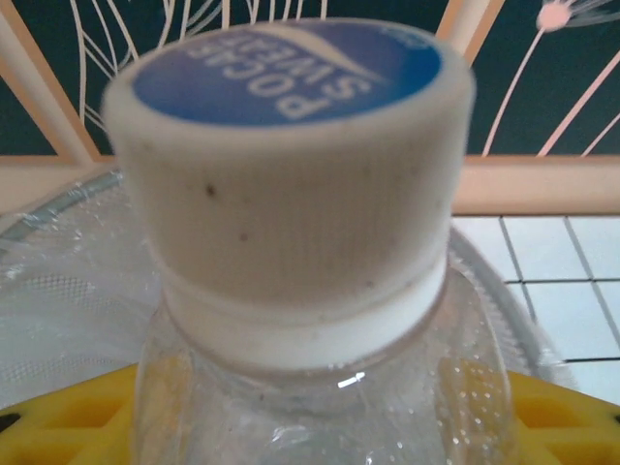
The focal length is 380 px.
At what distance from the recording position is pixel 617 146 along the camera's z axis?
0.44 meters

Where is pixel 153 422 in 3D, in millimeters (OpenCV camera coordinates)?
(-28, 34, 70)

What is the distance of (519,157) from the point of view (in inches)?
17.66

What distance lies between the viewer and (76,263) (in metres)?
0.19

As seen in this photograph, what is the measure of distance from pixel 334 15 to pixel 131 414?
0.30 metres

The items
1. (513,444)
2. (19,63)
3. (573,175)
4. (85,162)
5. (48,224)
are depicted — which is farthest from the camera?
(573,175)

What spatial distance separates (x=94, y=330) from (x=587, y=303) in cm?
55.0

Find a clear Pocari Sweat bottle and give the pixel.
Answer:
(310,388)

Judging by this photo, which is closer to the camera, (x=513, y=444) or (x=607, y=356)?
(x=513, y=444)

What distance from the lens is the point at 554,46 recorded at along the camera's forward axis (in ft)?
1.06

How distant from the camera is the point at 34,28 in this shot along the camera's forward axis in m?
0.28

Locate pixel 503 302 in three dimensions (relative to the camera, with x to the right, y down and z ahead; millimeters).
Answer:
(89, 31, 174)

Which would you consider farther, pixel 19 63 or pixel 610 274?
pixel 610 274

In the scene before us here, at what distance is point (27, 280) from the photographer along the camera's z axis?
17.3cm

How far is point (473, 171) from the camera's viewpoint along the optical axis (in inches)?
18.29

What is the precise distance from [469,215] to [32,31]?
51.5cm

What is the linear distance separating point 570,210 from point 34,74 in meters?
0.66

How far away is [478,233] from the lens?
20.58 inches
